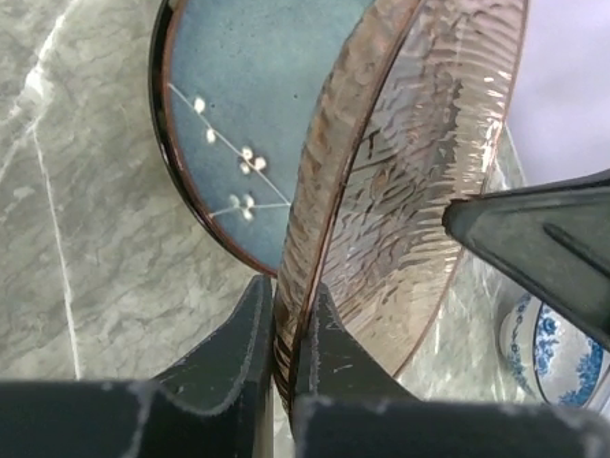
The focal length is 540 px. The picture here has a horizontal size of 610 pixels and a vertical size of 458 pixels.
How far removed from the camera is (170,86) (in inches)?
10.38

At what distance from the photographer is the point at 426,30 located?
16.3 centimetres

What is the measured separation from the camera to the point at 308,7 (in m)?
0.326

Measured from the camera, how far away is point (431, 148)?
0.646 ft

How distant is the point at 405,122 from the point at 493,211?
0.170 ft

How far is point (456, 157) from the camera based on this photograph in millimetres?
207

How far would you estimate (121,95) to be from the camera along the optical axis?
11.70 inches

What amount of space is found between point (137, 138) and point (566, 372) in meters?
0.429

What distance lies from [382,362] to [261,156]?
0.518ft

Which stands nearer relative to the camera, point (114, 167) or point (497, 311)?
point (114, 167)

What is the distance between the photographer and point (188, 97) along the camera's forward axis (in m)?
0.273

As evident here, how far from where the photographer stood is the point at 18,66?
268mm

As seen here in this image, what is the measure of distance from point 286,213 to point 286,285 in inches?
7.81

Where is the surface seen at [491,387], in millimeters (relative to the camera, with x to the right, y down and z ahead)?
(170, 144, 480)

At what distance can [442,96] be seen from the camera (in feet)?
0.617

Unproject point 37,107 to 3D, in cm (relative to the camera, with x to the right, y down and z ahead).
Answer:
(-13.5, -6.2, 27.2)

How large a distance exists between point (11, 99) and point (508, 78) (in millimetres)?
232

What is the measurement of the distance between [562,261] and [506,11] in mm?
93

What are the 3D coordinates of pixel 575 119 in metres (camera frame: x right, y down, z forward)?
(0.259, -0.105, 0.504)

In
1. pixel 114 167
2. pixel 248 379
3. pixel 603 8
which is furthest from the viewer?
pixel 603 8

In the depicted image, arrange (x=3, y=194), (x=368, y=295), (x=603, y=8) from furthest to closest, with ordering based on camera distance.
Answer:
(x=603, y=8) → (x=3, y=194) → (x=368, y=295)

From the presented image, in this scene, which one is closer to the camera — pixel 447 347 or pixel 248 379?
pixel 248 379

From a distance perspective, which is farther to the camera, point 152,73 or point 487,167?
point 152,73
